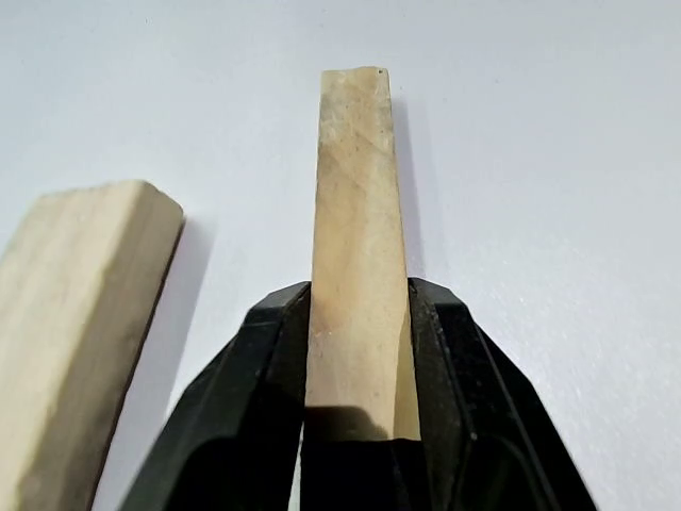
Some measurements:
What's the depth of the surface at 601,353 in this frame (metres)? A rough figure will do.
0.09 metres
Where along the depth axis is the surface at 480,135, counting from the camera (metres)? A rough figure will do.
0.13 metres
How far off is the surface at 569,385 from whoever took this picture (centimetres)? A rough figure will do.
9 centimetres
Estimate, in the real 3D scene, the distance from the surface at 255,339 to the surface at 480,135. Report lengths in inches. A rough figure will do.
5 inches
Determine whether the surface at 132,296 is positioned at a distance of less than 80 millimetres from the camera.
no
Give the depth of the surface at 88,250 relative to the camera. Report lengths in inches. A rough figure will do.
4 inches
